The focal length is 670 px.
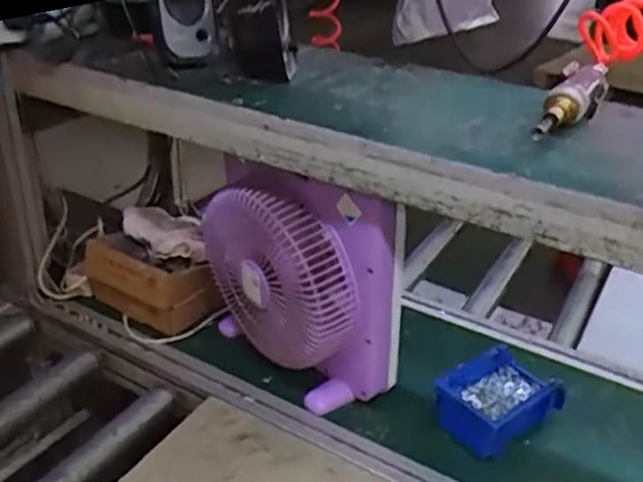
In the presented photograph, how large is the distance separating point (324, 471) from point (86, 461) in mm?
292

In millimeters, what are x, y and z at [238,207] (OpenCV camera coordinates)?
(-105, -43, 841)

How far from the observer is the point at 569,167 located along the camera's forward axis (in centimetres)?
64.1

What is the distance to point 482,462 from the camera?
2.734 feet

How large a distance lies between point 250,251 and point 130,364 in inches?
10.81

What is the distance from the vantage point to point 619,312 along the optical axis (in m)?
1.174

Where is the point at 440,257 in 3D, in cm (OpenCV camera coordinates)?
(24.1, 3.3, 136.5)

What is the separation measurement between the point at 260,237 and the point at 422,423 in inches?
12.61

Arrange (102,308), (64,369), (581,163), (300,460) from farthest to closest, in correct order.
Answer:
(102,308)
(64,369)
(300,460)
(581,163)

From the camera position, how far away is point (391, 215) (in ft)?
2.406

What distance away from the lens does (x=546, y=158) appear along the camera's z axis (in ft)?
2.121

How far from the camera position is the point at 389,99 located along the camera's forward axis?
0.757 meters

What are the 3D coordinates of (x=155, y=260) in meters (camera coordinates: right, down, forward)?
(-0.245, 0.029, 0.990)

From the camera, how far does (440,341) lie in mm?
1003

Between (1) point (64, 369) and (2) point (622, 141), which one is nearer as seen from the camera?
(2) point (622, 141)

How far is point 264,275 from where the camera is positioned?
85.5cm

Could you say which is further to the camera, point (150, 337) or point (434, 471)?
point (150, 337)

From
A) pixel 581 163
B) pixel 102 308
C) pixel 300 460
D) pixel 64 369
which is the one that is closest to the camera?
pixel 581 163

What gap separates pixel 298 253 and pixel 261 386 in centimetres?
22.3

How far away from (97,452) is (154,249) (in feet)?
1.087

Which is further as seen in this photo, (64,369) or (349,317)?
(64,369)

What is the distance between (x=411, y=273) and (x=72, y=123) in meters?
0.811

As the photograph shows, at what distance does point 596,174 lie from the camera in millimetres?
633
